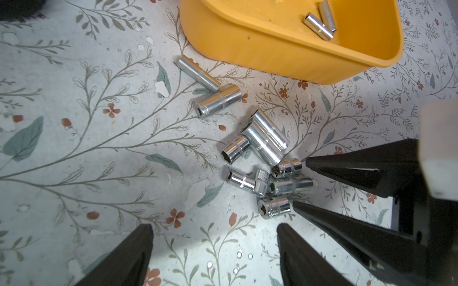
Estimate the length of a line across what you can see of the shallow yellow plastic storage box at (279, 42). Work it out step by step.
Actual size ≈ 22.7 cm
Opposite edges: (190, 42), (403, 42)
Apparent size = 403 − 190 = 213 px
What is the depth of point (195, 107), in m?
0.159
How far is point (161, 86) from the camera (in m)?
0.153
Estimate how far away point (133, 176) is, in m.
0.134
